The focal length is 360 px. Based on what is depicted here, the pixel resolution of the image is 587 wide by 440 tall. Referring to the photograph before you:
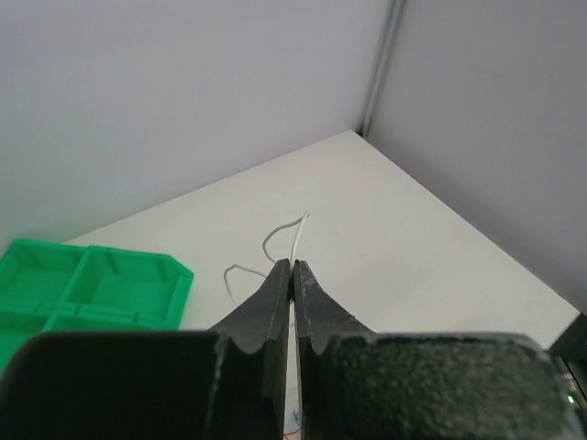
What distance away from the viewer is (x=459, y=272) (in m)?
0.748

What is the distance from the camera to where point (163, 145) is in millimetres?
705

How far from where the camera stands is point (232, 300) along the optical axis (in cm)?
66.5

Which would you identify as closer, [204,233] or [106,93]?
[106,93]

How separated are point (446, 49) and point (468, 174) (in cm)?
28.7

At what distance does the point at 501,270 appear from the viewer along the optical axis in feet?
2.498

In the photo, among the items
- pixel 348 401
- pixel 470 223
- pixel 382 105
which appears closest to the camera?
pixel 348 401

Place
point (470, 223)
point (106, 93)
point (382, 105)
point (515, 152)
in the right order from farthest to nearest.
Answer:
point (382, 105) > point (470, 223) > point (515, 152) > point (106, 93)

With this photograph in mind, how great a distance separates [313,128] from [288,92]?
159mm

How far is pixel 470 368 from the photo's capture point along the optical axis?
3.1cm

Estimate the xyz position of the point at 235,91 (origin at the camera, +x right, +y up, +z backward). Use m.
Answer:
(-0.122, 0.271, -0.723)

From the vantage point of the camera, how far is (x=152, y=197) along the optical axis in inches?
30.50

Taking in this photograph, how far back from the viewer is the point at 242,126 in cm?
79.6

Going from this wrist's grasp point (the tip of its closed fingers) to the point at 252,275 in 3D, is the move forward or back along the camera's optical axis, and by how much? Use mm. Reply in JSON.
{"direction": "forward", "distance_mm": 552}

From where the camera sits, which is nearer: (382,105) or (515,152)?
(515,152)

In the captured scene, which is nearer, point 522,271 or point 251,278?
point 251,278

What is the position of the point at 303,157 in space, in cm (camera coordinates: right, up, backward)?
(1.9, 18.0, -94.7)

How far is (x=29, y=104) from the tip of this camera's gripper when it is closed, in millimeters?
570

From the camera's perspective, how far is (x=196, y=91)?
67.0 centimetres

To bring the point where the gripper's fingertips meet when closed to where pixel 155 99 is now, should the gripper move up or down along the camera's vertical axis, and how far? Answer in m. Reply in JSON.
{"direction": "up", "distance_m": 0.240}

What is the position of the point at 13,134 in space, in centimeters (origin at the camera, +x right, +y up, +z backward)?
(-42.3, 13.7, -53.3)

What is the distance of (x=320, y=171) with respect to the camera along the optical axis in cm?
91.5

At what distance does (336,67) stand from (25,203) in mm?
696

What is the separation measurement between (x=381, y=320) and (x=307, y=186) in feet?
1.202

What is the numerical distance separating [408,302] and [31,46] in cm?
72.4

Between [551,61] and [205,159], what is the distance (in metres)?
0.688

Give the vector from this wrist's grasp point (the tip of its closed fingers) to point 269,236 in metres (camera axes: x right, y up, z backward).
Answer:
(-0.054, -0.004, -0.607)
